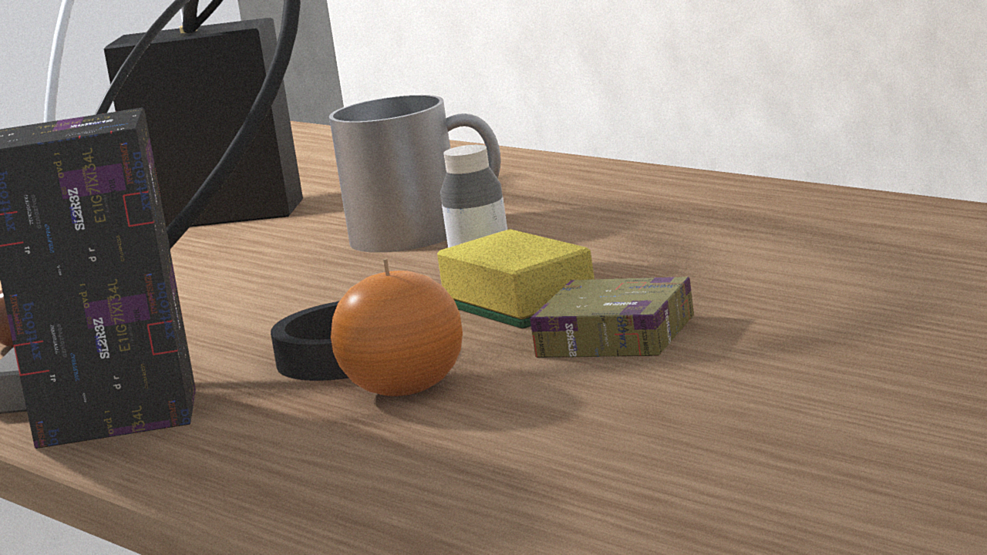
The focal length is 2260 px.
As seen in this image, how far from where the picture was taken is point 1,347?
62.29 inches

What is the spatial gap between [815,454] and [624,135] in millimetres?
876

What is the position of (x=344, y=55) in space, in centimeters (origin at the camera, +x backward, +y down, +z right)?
(-230.9, -22.7, -15.2)

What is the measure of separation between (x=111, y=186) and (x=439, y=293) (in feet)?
0.66

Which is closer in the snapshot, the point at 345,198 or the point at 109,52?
the point at 345,198

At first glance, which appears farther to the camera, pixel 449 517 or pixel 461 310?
pixel 461 310

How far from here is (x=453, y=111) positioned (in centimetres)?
219.6

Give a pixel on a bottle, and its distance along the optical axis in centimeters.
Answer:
[471,196], 155.9 centimeters

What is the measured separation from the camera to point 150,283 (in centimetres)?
133.3

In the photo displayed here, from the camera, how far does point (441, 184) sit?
66.48 inches

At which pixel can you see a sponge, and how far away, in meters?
(510,274), 1.444 meters

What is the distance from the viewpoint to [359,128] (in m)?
1.66

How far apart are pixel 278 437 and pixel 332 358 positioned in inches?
3.94

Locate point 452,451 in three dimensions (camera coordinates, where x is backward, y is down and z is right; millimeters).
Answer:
(-1249, 96, -23)

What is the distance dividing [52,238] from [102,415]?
0.367ft

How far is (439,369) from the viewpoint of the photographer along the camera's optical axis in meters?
1.33

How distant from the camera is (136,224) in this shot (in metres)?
1.32

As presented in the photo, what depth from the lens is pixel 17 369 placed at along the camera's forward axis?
1.42 metres

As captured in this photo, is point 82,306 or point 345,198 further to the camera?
point 345,198
